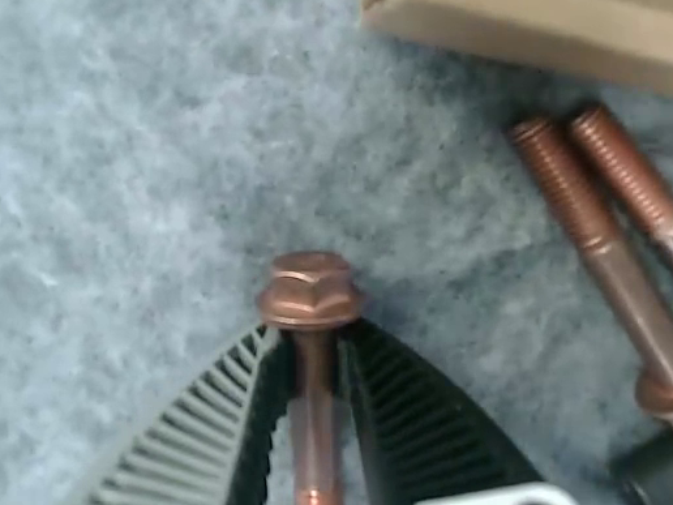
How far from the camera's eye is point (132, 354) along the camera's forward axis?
13.2 centimetres

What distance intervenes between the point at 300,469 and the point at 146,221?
0.208 ft

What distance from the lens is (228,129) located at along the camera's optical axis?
0.413 ft

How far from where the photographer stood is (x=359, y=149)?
0.416 ft

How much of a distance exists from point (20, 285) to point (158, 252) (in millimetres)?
30

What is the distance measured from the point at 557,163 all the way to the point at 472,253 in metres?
0.026

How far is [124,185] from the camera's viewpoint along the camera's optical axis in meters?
0.127

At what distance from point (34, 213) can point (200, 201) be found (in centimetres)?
3.5

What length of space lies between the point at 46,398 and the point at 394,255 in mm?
82

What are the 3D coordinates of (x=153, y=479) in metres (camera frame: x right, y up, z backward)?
(-0.025, -0.031, -0.082)

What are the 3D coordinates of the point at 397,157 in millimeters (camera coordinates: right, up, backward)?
(13, 21, -127)

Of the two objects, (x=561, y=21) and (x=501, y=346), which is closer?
(x=561, y=21)

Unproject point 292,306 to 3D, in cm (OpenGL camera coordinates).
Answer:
(-0.8, -1.0, -11.2)

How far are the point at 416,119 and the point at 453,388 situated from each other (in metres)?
0.058

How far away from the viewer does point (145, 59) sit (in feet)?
0.405

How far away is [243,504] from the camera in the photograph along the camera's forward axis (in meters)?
0.085

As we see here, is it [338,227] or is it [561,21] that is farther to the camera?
[338,227]

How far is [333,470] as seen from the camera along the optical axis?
130 mm

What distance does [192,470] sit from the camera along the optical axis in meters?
0.084

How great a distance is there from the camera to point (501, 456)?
85 mm

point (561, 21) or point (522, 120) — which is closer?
point (561, 21)
